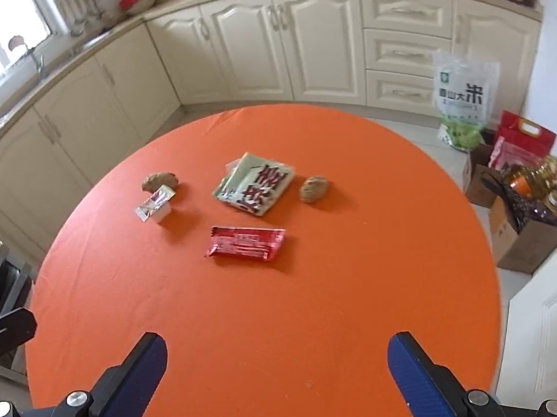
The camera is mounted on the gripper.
<question>Quick one: depth of the rice bag at 466,98?</question>
<answer>42.2 inches</answer>
<question>What is the direct line distance between the rice bag at 466,98 and the round orange table at 262,371?</question>
<answer>58.2 inches</answer>
<question>The red wrapper at 246,243 — how wide is it in reality?</question>
<answer>1.3 inches</answer>
<question>Give me the range from the camera to the red wrapper at 246,243.</question>
<answer>12.0 inches</answer>
<question>distance from camera to the small white packet at 155,206?</question>
<answer>13.6 inches</answer>
<question>What's the depth of the round orange table at 262,371 in this frame?</question>
<answer>9.4 inches</answer>
<question>Compute the depth of the green-and-white packet at 255,184 in camera coordinates.</question>
<answer>13.0 inches</answer>
